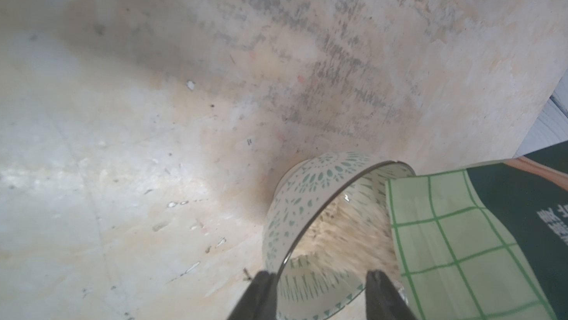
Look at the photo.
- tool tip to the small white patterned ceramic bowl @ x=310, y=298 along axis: 1.9 in.
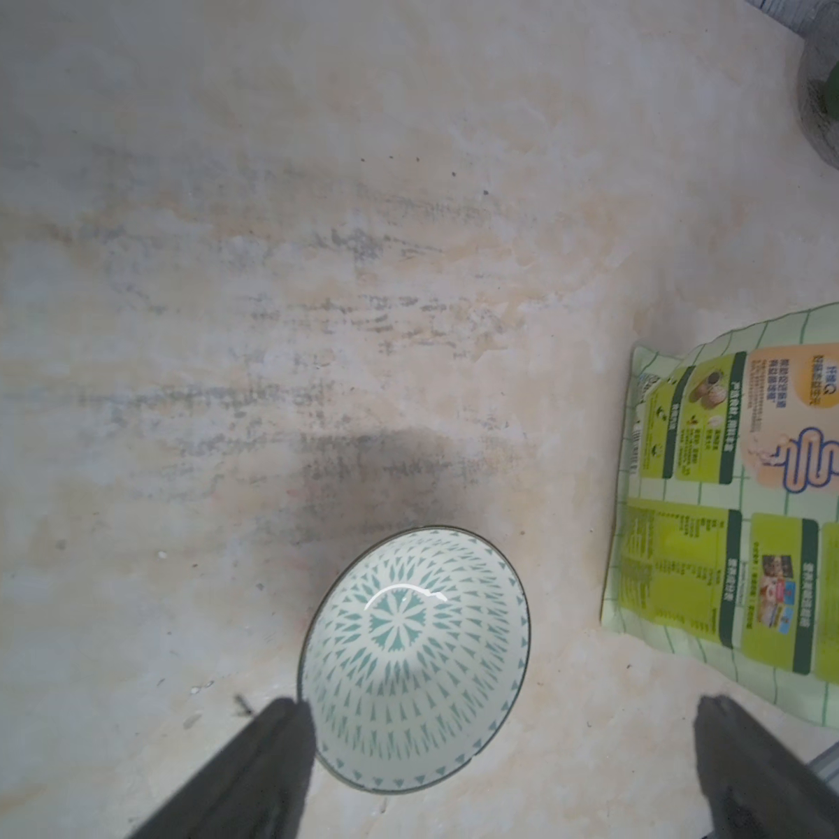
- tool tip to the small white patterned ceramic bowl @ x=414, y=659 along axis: 4.8 in.
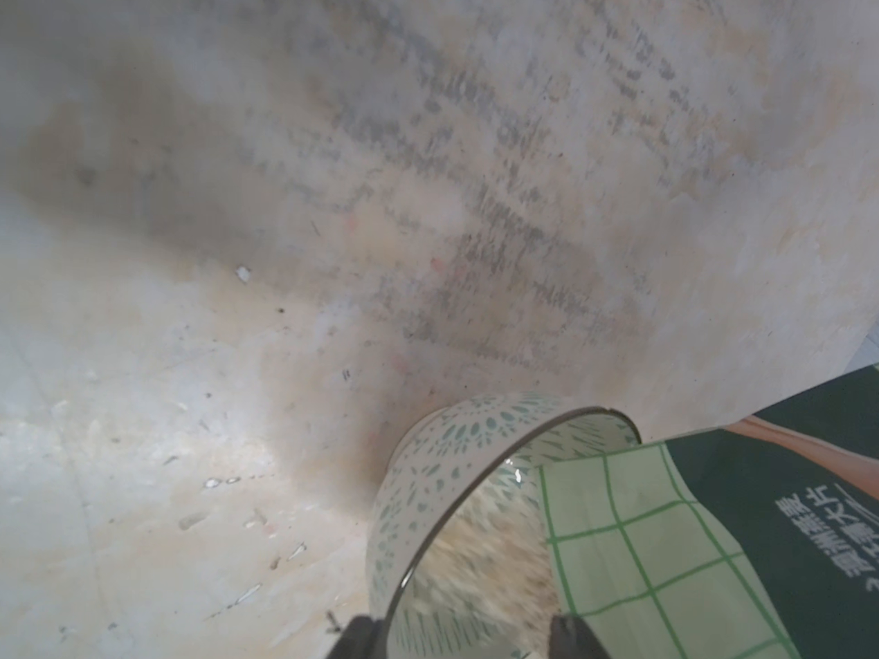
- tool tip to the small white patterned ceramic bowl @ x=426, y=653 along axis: 1.8 in.
